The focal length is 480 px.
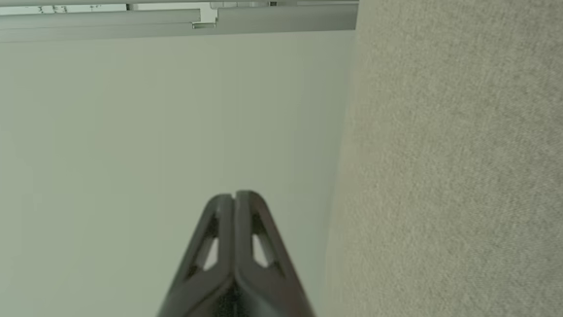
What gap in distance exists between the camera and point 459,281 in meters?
0.243

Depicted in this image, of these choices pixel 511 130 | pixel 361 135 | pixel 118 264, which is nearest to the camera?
pixel 511 130

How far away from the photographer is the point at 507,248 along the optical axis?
20.7 centimetres

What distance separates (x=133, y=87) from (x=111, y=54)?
56 millimetres

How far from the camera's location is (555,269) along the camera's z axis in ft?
0.600

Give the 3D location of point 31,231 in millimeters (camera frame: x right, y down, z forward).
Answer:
(-427, 127, 783)

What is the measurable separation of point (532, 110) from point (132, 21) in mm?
568

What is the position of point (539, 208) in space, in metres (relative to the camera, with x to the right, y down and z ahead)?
(0.094, 0.019, 0.189)

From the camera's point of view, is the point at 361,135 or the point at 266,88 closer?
the point at 361,135

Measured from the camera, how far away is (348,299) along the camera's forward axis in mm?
422

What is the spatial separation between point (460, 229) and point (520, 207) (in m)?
0.043

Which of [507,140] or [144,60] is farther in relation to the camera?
[144,60]

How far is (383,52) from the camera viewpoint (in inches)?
13.02

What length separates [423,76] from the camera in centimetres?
27.1

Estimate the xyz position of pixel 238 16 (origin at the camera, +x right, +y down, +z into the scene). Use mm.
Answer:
(-59, -198, 678)

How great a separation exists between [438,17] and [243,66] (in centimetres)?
48.4

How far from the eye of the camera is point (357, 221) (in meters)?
0.388

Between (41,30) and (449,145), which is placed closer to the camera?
(449,145)

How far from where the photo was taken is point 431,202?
26.7 centimetres

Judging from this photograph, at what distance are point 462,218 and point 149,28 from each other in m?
0.539

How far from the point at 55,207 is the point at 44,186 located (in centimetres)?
4.5

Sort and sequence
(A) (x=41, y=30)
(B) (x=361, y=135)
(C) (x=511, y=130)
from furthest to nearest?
(A) (x=41, y=30) > (B) (x=361, y=135) > (C) (x=511, y=130)

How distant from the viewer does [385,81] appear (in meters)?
0.327
